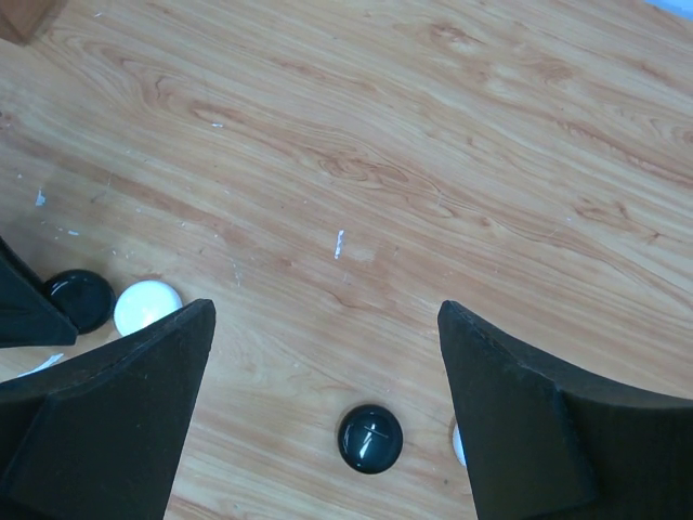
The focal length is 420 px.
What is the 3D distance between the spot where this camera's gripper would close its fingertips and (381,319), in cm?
20.9

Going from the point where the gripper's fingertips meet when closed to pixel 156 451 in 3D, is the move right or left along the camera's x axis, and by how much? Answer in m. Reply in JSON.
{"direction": "left", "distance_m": 0.041}

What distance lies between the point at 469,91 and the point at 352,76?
11.8 centimetres

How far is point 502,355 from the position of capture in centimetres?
9.6

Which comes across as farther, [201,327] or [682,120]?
[682,120]

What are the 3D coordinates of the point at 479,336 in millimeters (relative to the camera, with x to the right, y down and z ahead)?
(36, 21, 112)

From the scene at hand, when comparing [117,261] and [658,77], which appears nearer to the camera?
[117,261]

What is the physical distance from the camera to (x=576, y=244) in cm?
38.8

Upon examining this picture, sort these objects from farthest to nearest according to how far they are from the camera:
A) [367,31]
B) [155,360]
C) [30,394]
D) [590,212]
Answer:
1. [367,31]
2. [590,212]
3. [155,360]
4. [30,394]

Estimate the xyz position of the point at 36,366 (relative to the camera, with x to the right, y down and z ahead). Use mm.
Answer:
(-233, 83, 316)

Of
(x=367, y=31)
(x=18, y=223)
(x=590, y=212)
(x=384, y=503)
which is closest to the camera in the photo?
(x=384, y=503)

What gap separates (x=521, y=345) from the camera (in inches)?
4.14

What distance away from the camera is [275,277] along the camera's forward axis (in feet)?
1.16

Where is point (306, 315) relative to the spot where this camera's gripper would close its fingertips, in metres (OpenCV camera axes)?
(-0.023, 0.029, 0.198)

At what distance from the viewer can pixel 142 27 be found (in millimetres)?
401

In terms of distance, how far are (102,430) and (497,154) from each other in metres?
0.40

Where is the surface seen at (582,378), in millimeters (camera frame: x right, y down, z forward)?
(47, 24, 83)

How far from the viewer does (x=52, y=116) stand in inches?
14.53

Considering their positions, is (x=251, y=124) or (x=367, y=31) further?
(x=367, y=31)

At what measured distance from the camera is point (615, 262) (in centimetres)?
38.7

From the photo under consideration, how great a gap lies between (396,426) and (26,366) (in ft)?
0.93

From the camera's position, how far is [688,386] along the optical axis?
364 mm

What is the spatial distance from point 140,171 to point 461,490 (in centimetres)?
37.2

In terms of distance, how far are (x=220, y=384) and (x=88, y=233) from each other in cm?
16.6

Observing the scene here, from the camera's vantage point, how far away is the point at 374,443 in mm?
308

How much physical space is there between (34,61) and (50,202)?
0.463 feet

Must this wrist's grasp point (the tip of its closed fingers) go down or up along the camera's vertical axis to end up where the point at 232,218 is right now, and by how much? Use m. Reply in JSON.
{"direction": "up", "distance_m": 0.053}
